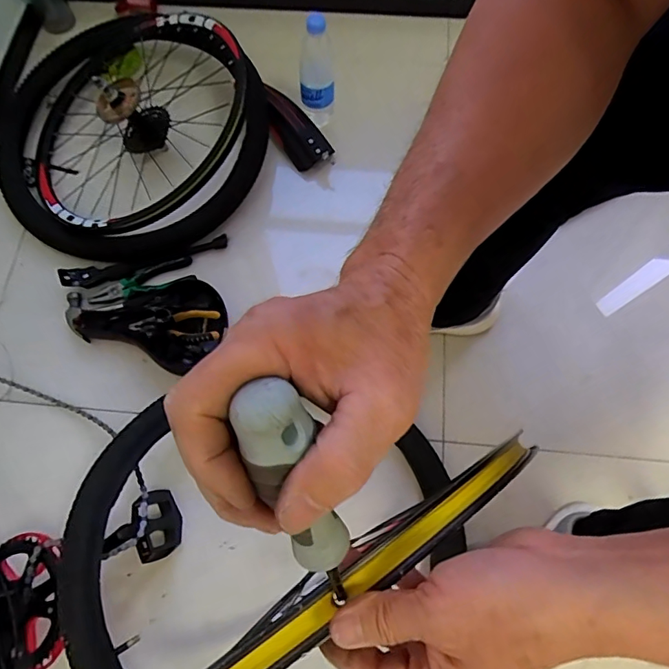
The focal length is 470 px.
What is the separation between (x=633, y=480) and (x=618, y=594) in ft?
2.038

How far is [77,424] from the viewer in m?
0.744

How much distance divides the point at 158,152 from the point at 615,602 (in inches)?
36.48

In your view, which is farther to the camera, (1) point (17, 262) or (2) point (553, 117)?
(1) point (17, 262)

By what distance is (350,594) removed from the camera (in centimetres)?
27.7

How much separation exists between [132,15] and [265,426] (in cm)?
105.8

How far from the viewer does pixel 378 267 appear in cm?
23.1

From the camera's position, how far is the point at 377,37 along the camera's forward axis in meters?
0.887

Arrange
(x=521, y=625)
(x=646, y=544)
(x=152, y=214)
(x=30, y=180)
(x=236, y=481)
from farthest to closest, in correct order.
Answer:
(x=30, y=180)
(x=152, y=214)
(x=646, y=544)
(x=521, y=625)
(x=236, y=481)

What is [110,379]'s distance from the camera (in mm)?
776

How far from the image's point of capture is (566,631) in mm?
218

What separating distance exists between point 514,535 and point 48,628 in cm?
58.4

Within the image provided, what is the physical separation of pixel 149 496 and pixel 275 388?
1.880 feet

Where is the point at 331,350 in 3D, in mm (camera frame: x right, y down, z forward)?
(-1, 6, 187)

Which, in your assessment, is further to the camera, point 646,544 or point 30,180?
point 30,180

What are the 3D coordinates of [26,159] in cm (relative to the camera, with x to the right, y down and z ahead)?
(-59.2, -33.4, 89.9)

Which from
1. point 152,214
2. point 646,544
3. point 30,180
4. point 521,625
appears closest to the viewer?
point 521,625

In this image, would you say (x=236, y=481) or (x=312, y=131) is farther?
(x=312, y=131)

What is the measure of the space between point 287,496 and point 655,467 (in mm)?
780

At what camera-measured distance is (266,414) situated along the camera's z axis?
0.168 meters

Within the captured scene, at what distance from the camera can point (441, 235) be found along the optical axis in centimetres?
23.5

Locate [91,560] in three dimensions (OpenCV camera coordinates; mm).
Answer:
(-295, 275, 563)

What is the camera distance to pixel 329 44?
858 mm
